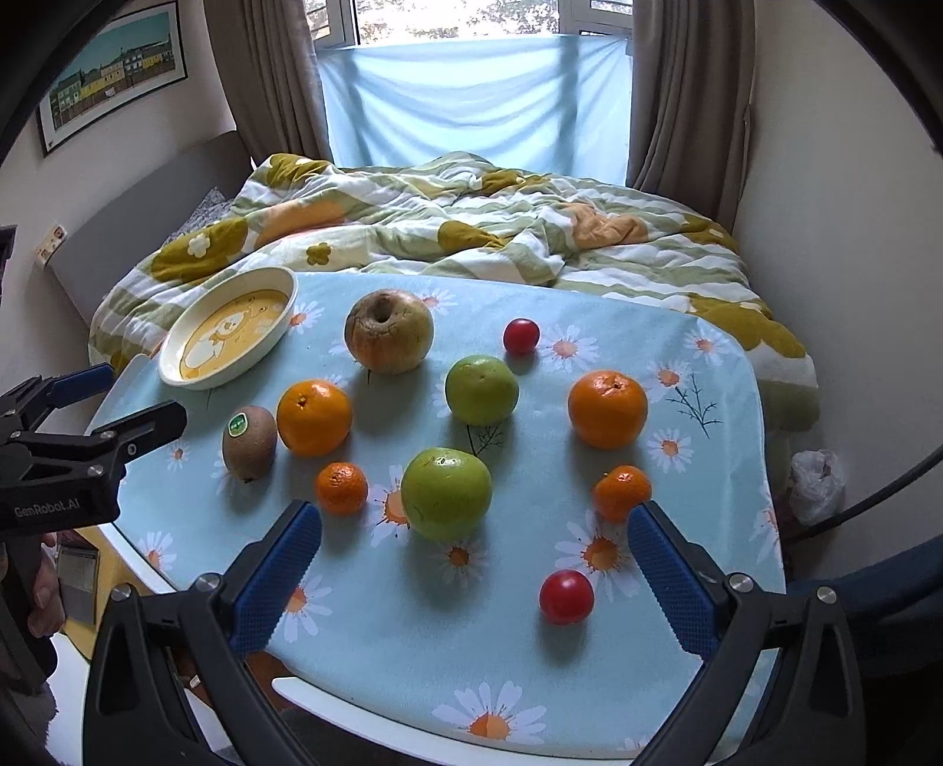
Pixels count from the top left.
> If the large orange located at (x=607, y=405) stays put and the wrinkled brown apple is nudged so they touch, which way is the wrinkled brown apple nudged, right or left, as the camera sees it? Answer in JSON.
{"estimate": "right"}
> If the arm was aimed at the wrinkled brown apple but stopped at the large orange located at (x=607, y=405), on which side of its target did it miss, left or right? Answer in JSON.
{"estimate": "right"}
